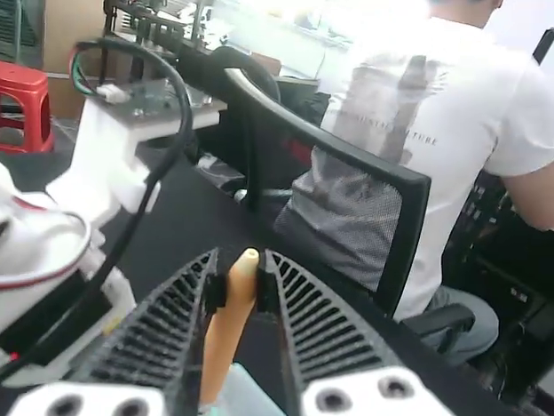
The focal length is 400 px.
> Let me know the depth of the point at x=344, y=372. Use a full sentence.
The distance from the camera to the point at x=344, y=372 is 0.085 metres.
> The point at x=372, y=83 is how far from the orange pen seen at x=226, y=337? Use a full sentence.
The orange pen seen at x=226, y=337 and the point at x=372, y=83 are 0.585 metres apart.
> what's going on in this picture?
a gripper with black ribbed fingers is holding a slim orange stick-like object, with a white robot arm on the left and a person in a white t-shirt sitting in a mesh-backed chair in the background.
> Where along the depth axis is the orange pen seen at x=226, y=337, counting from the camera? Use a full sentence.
The z-distance from the camera to the orange pen seen at x=226, y=337 is 0.146 metres.
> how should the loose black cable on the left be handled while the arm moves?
keep it clear of the moving parts so it doesn't snag or get pulled.
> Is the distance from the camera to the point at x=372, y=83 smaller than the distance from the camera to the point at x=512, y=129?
Nope
